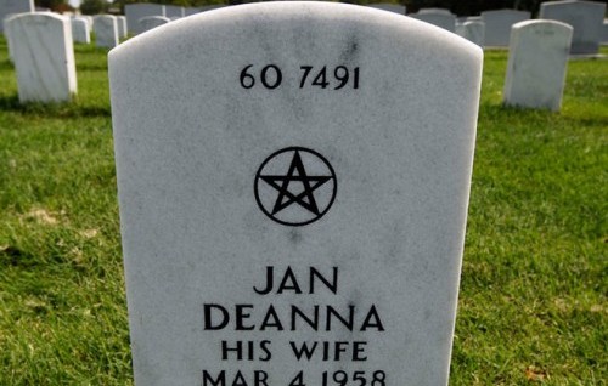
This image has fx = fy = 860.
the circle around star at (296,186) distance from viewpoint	80.2 centimetres
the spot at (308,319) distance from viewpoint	83.2 centimetres
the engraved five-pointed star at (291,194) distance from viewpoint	80.3 centimetres
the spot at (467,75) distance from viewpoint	78.9 centimetres
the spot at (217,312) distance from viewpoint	82.9 centimetres
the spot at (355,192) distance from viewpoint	80.5 centimetres
